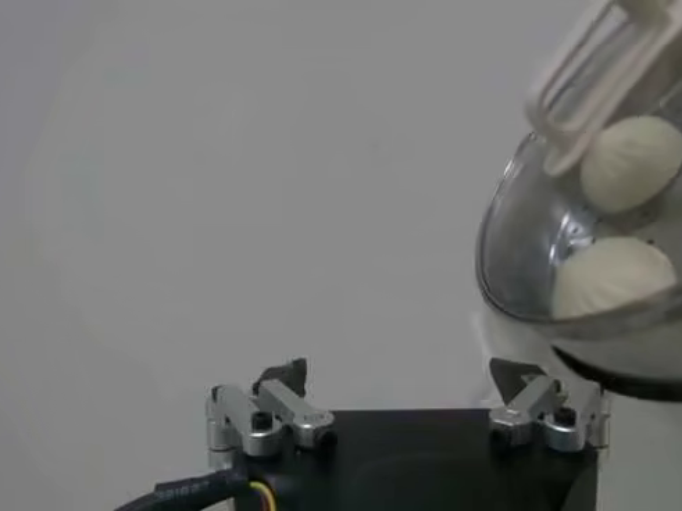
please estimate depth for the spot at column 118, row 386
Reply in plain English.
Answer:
The camera sees the spot at column 118, row 386 at a depth of 62.9 centimeters.
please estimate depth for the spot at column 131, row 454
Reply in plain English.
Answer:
The camera sees the spot at column 131, row 454 at a depth of 65.0 centimeters.
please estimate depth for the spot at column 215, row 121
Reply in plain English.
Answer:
The camera sees the spot at column 215, row 121 at a depth of 55.4 centimeters.
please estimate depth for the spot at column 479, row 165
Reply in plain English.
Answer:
The camera sees the spot at column 479, row 165 at a depth of 56.0 centimeters.
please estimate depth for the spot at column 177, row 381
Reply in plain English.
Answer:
The camera sees the spot at column 177, row 381 at a depth of 62.7 centimeters.
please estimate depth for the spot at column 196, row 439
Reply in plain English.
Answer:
The camera sees the spot at column 196, row 439 at a depth of 64.5 centimeters.
